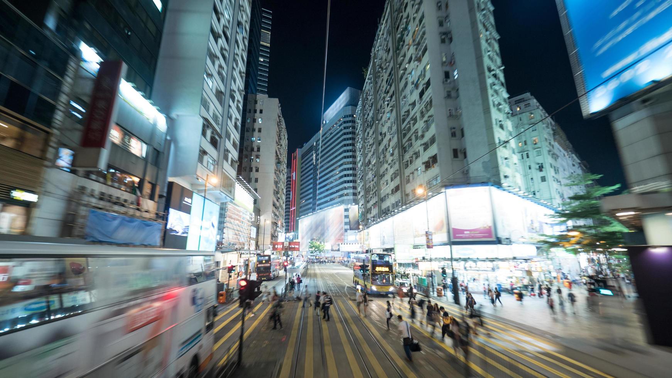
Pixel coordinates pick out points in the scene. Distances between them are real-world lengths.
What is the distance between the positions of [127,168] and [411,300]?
20.3 metres

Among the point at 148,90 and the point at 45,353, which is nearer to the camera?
the point at 45,353

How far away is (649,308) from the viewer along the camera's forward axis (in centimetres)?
1131

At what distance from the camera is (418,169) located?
123 feet

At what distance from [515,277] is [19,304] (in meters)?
35.4

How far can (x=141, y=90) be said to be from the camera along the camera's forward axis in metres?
19.3

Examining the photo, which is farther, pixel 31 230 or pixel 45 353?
pixel 31 230

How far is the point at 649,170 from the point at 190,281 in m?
19.7

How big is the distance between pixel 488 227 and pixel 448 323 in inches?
749

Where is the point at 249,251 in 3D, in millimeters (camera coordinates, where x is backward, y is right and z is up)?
(-43094, -14077, -10127)

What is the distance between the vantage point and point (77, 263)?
164 inches

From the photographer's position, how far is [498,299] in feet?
68.1

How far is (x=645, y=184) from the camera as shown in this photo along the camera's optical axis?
12445 millimetres

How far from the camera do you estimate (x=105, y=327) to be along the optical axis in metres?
4.55

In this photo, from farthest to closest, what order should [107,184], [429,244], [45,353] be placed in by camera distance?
[429,244] > [107,184] > [45,353]

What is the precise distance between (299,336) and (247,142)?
60.8 metres

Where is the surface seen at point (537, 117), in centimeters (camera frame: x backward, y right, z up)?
(-6081, 4615, 1633)

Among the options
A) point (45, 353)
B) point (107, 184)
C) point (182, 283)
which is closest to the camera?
point (45, 353)

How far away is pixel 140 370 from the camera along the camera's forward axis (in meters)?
5.31

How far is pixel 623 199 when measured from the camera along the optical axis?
471 inches

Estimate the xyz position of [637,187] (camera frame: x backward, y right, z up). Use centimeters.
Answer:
(-1279, 1456, 7)

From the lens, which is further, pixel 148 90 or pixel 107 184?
pixel 148 90

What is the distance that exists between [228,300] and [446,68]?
36.0 m
